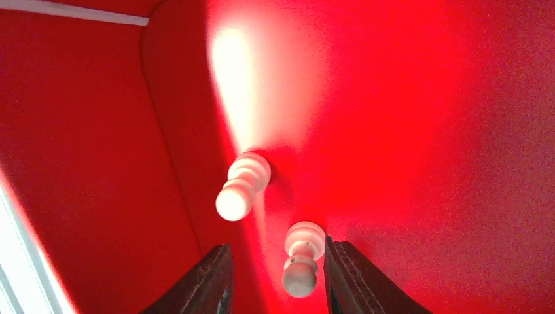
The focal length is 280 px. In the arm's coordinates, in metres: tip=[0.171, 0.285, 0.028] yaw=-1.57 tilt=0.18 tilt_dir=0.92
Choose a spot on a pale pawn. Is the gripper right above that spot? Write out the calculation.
Pale pawn: at (301, 258)
Going straight down, the gripper lands at: (284, 259)
Gap right in the picture ≈ 0.006 m
Gap up in the picture ≈ 0.001 m
Picture right, in the arm's axes = (cos(yaw), sin(yaw)) = (cos(-1.57), sin(-1.57)) = (0.001, -1.000)
Picture up, in the arm's axes = (-sin(yaw), cos(yaw)) = (1.000, 0.001)
Move = gap right · picture right + gap up · picture up = 0.006 · (0.001, -1.000) + 0.001 · (1.000, 0.001) = (0.001, -0.006) m
Goal = tip + move = (0.171, 0.285) + (0.001, -0.006) = (0.172, 0.279) m
Distance to move = √(0.001² + (-0.006)²) = 0.006 m
Lined up (within 0.02 m)? 0.006 < 0.02, so yes
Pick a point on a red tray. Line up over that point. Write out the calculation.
Red tray: at (425, 163)
Going straight down, the gripper lands at: (284, 259)
Gap right in the picture ≈ 0.047 m
Gap up in the picture ≈ 0.030 m
Picture right, in the arm's axes = (cos(yaw), sin(yaw)) = (cos(-1.57), sin(-1.57)) = (0.001, -1.000)
Picture up, in the arm's axes = (-sin(yaw), cos(yaw)) = (1.000, 0.001)
Move = gap right · picture right + gap up · picture up = 0.047 · (0.001, -1.000) + 0.030 · (1.000, 0.001) = (0.030, -0.047) m
Goal = tip + move = (0.171, 0.285) + (0.030, -0.047) = (0.201, 0.238) m
Distance to move = √(0.030² + (-0.047)²) = 0.056 m
Lined up before moving (within 0.02 m)? 0.056 ≥ 0.02, so no
